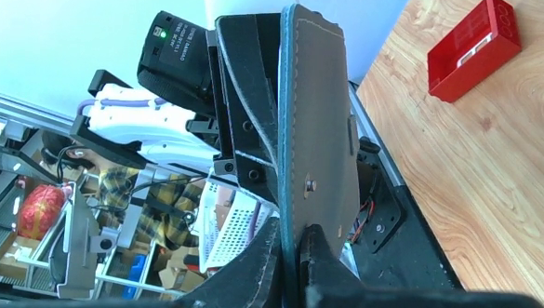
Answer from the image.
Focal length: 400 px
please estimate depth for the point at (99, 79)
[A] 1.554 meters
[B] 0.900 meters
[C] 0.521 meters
[C] 0.521 meters
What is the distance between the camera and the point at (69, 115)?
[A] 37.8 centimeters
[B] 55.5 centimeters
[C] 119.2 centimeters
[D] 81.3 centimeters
[D] 81.3 centimeters
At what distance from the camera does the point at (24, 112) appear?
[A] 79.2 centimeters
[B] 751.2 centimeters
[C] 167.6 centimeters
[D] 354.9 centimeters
[A] 79.2 centimeters
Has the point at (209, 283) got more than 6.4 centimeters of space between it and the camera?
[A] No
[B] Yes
[B] Yes
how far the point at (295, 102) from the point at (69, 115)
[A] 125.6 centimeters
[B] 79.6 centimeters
[B] 79.6 centimeters
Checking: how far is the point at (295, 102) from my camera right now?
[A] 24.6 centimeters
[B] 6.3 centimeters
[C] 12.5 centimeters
[C] 12.5 centimeters
